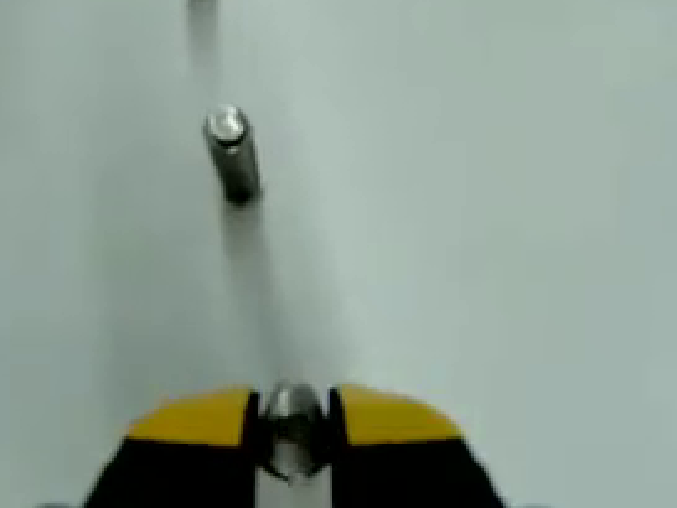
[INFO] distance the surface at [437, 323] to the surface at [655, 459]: 13 cm.
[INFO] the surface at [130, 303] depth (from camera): 19 cm.
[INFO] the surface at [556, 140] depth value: 22 cm.
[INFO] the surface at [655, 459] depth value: 19 cm.
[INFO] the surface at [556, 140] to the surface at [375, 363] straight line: 13 cm.
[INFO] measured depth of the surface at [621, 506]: 19 cm.
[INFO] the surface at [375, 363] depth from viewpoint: 20 cm.
